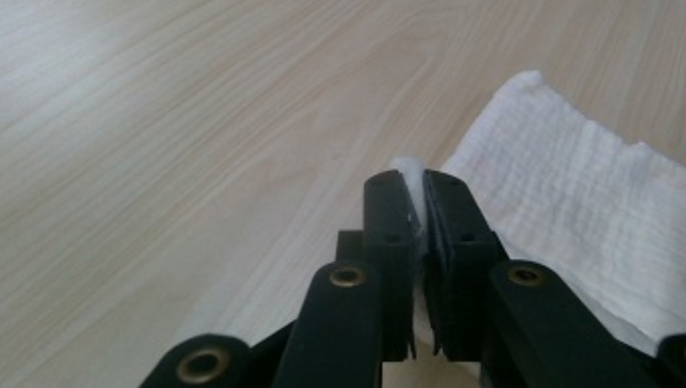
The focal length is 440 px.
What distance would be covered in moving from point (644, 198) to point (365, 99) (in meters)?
0.165

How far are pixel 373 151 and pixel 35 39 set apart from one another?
0.652 ft

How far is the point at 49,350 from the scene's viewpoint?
0.549 ft

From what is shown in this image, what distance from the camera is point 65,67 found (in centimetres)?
23.9

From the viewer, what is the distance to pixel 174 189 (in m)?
0.207

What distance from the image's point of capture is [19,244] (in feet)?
0.613

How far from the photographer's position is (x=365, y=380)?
5.2 centimetres

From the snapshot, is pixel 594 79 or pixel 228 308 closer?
pixel 228 308

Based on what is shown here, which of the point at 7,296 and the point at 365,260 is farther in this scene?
the point at 7,296

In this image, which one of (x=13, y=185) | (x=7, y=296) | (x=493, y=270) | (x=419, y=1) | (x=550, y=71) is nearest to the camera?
(x=493, y=270)

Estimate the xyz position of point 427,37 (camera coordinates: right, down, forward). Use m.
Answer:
(0.057, -0.105, 0.285)

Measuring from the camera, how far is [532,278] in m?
0.070

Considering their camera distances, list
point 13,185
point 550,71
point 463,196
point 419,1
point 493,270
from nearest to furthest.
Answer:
point 493,270
point 463,196
point 13,185
point 550,71
point 419,1

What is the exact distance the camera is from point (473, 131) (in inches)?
9.63

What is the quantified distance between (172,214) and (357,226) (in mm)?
84

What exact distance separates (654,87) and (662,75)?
0.061 feet

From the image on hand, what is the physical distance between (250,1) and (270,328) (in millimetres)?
213

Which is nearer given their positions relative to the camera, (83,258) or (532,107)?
(83,258)

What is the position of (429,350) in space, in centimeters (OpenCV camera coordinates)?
(3.5, 6.4, 17.8)

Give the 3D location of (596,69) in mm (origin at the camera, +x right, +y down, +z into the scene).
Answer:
(176, -86, 288)

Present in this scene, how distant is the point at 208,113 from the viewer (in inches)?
9.17

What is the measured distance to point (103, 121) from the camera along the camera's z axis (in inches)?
8.80

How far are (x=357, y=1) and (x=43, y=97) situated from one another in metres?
0.196
